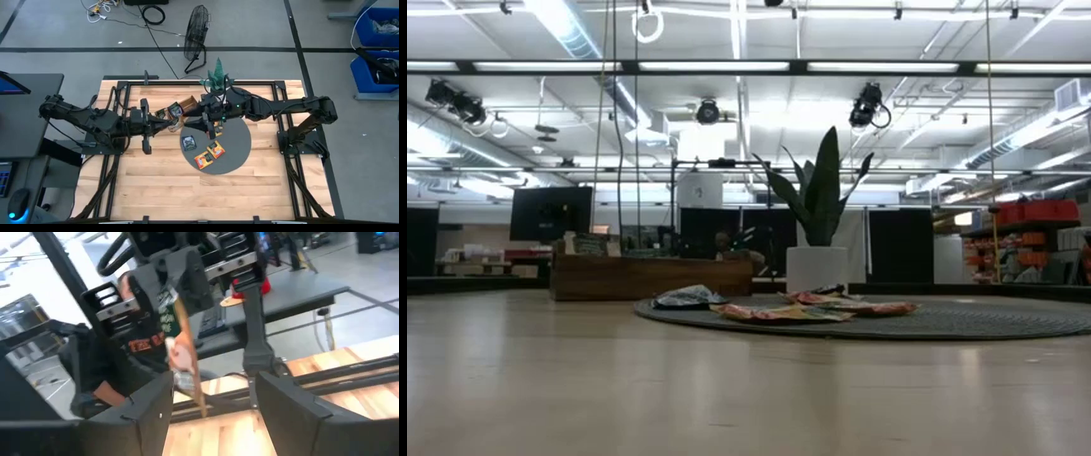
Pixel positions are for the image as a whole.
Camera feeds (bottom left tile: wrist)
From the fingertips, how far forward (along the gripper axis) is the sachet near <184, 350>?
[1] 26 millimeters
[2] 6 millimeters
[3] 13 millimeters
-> 1
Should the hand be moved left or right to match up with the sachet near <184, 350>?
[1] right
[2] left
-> 2
